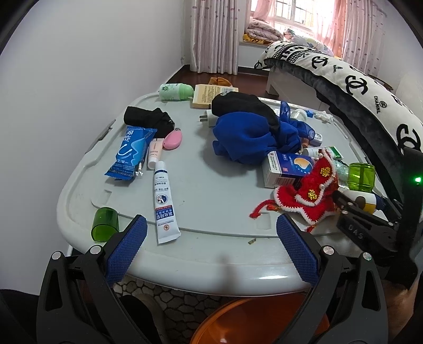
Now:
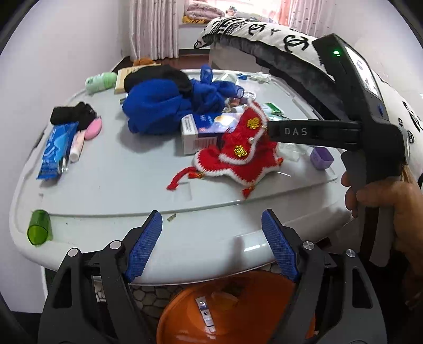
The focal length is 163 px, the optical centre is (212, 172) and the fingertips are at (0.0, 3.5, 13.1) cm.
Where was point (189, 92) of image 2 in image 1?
[277, 131]
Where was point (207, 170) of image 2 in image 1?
[284, 205]
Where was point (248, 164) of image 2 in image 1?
[316, 206]
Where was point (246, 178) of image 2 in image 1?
[311, 218]
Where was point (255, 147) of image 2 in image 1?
[323, 193]
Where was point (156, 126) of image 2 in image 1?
[247, 157]
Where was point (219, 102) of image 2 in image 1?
[299, 144]
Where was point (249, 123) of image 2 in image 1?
[322, 171]
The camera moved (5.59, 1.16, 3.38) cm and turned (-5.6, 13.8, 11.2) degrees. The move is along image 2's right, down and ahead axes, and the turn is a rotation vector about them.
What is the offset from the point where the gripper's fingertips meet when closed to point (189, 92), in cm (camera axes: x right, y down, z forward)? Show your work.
In image 1: (277, 131)
Lens distortion: too large to triangulate
Depth ≈ 20.4 cm
Right of the camera ≈ -3.2 cm
Down from the camera ≈ -11.0 cm
Offset = (right, down, depth) - fingertips = (-3.2, -11.0, 20.4) - (0.0, 3.5, 13.1) = (-3.2, -14.5, 7.3) cm
If I closed now, would that point be between the fingertips? no
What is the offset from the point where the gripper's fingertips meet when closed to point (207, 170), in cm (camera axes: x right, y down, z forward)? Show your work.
In image 1: (284, 205)
Lens distortion: too large to triangulate
Depth ≈ 18.0 cm
Right of the camera = (x - centre x) * depth / focal length = (207 - 212) * 18.0 / 163 = -0.6 cm
Down from the camera = (y - centre y) * depth / focal length = (170 - 172) * 18.0 / 163 = -0.2 cm
Offset = (right, down, depth) - fingertips = (-0.6, -0.2, 18.0) - (0.0, 3.5, 13.1) = (-0.6, -3.7, 4.9) cm
If I closed now, would that point be between the fingertips? no
